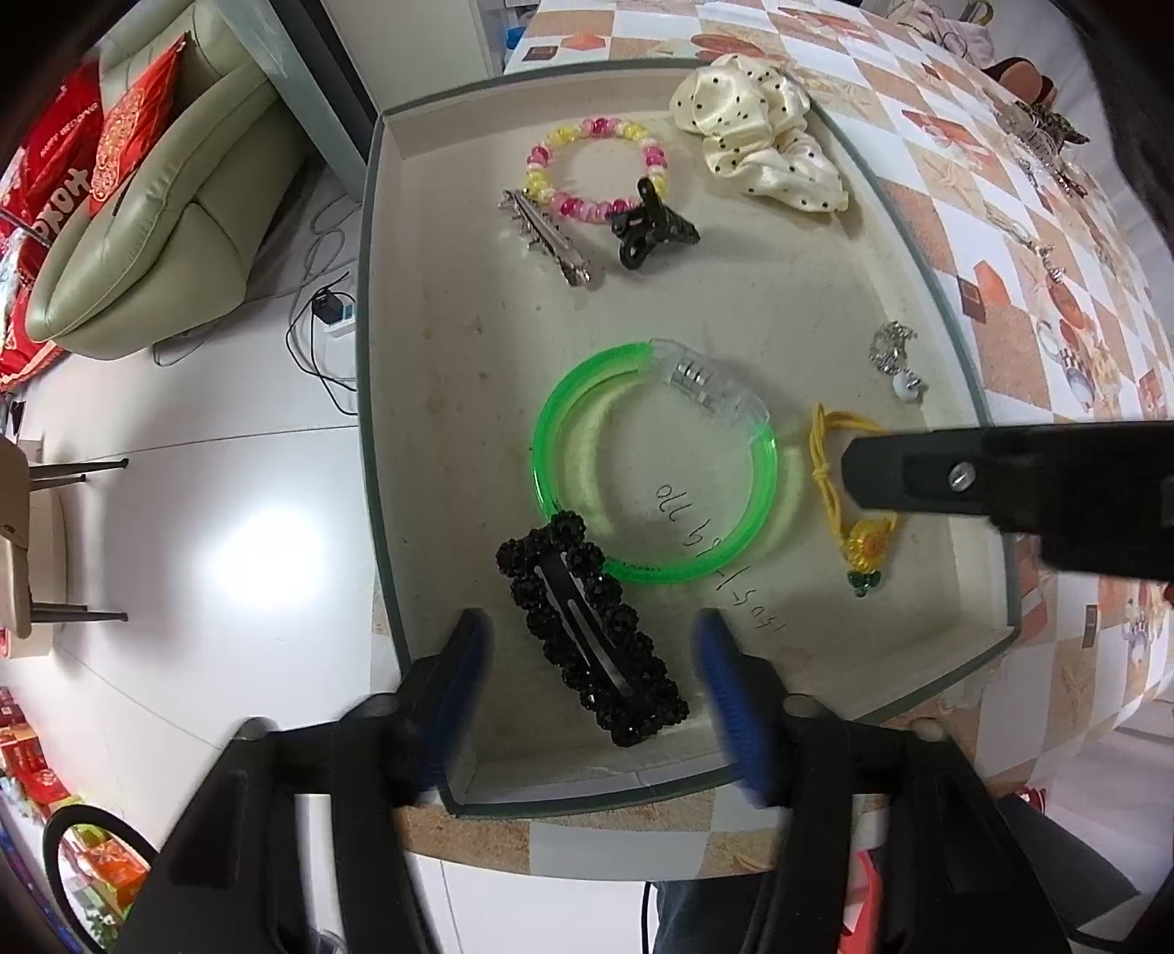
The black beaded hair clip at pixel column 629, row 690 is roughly 30mm across.
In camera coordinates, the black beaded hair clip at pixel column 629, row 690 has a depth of 133mm.
